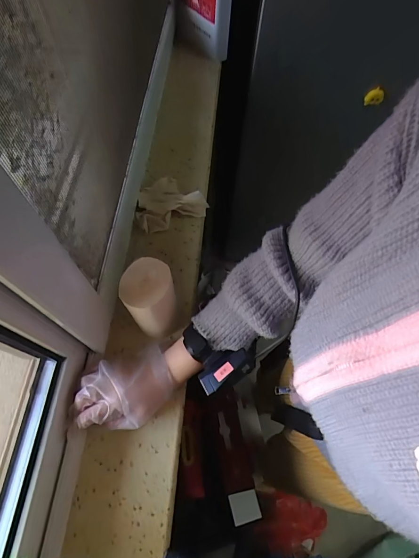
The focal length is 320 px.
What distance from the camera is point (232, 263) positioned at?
4.332 feet

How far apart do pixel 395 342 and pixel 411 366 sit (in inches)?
0.78

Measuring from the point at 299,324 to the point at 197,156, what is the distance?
45.2cm

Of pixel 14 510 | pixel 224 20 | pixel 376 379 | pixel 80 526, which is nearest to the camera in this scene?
pixel 376 379

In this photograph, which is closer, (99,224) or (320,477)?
(99,224)

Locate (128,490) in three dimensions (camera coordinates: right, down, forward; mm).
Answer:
(-103, 269, 410)

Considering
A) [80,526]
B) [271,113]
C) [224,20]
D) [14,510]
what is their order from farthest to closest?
[271,113]
[224,20]
[80,526]
[14,510]

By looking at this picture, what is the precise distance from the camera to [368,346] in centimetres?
26.1

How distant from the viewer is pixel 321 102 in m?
1.098

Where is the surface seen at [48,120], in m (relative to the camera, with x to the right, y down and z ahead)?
(-0.136, -0.134, 0.272)

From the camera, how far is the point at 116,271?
27.61 inches

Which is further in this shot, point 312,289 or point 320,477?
point 320,477

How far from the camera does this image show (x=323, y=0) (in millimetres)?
853

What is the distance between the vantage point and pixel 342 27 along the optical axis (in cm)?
96.7

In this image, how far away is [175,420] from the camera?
446mm

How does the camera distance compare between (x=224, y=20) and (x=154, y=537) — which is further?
(x=224, y=20)

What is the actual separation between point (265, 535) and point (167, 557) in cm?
99.2

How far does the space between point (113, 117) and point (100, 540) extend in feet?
3.571

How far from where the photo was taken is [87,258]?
38.1cm

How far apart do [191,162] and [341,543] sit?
1.368 meters

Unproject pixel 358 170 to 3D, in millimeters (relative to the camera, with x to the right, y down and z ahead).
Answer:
(137, -100, 298)

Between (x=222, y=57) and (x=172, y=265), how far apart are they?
65.4 cm

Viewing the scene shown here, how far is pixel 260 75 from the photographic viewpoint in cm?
84.3
